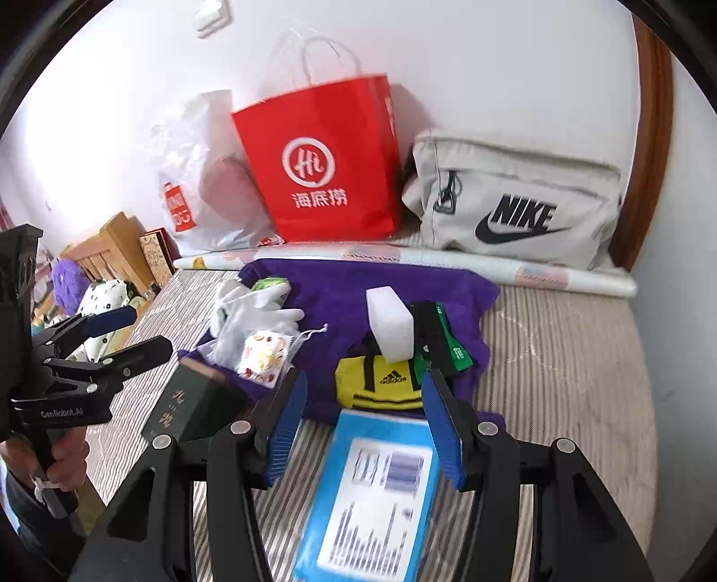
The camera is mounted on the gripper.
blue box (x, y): (371, 497)
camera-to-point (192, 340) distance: 385 mm
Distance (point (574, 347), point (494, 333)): 114 mm
